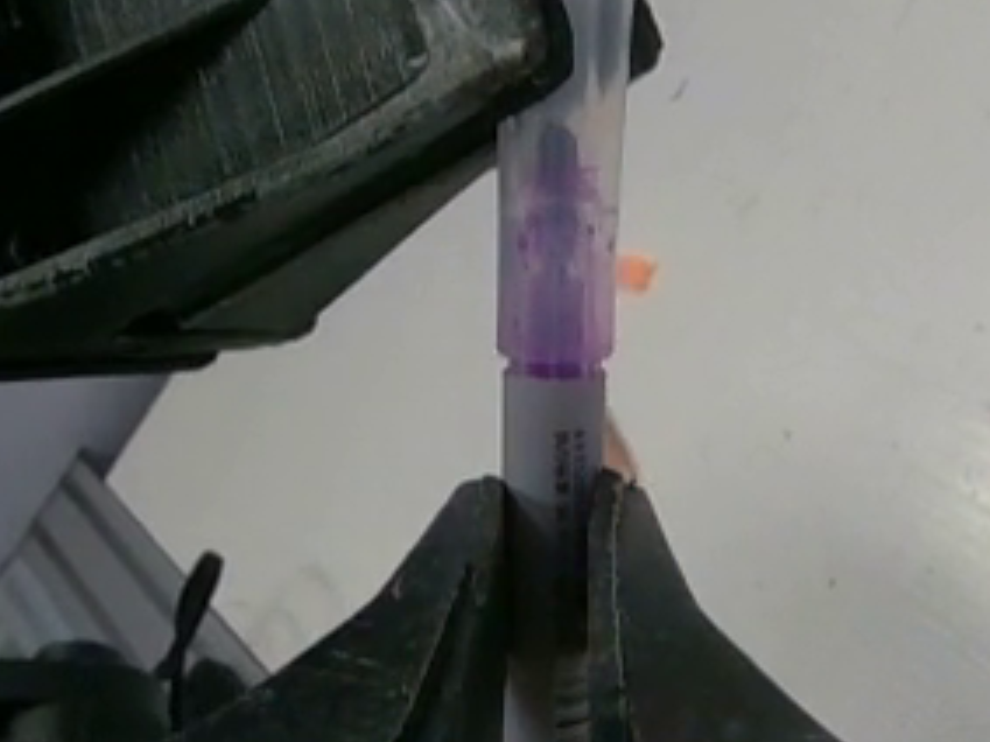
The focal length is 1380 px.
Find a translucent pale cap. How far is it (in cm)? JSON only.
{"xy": [554, 152], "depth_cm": 13.7}
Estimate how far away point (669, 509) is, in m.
0.507
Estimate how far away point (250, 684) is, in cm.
60.0
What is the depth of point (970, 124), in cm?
50.0
